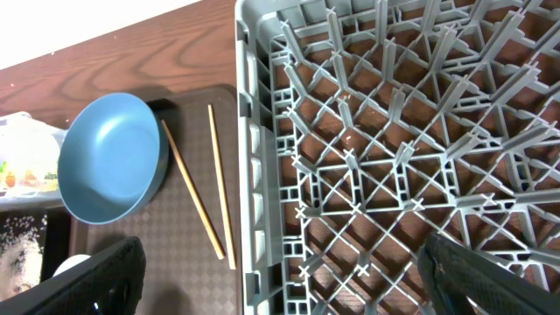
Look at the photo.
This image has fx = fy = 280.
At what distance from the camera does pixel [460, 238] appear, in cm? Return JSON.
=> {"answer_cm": 29.5}
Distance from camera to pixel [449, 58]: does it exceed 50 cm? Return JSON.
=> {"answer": false}
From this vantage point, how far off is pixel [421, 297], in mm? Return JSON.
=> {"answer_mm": 295}
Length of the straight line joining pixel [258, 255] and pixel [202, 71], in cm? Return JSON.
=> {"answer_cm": 31.4}
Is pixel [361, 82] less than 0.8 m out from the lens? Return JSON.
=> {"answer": true}
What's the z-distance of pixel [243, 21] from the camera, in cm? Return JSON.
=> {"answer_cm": 34.2}
